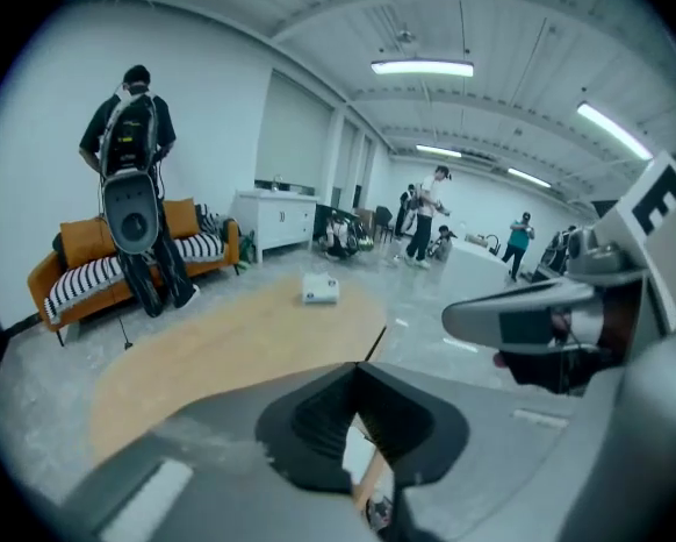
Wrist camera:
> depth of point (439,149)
Around 312 centimeters
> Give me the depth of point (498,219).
Around 342 centimeters
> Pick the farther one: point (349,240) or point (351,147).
Point (351,147)
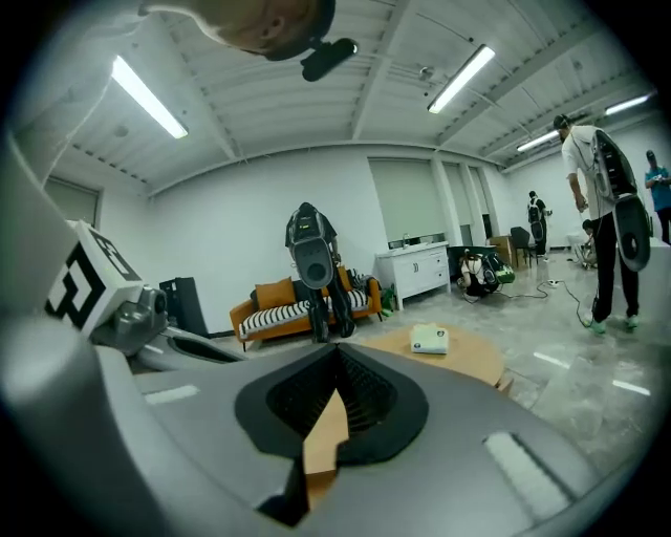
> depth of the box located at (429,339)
Around 48 centimeters
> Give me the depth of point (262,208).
Around 206 centimeters
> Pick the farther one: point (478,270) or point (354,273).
Point (354,273)
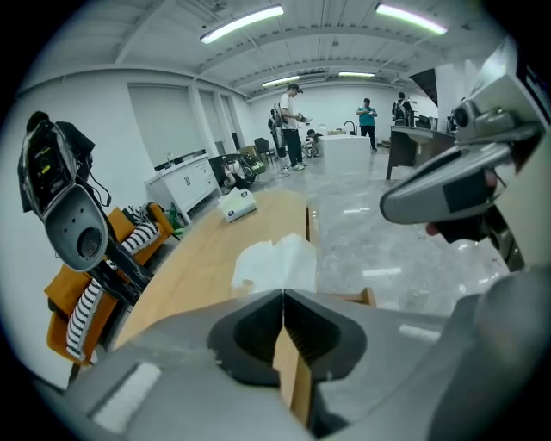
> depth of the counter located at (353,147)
Around 162 centimeters
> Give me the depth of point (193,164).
Around 160 centimeters
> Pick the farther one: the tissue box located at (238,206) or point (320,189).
Point (320,189)
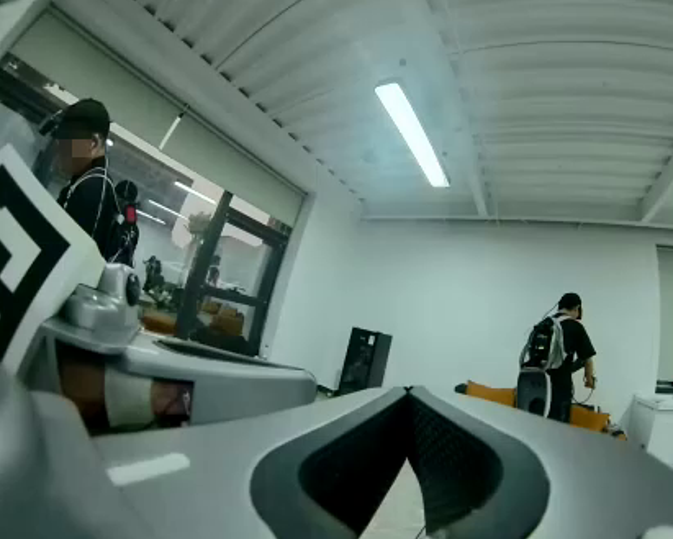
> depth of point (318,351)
Around 335 centimeters
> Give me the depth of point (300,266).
Around 303 centimeters
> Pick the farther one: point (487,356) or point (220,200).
Point (220,200)
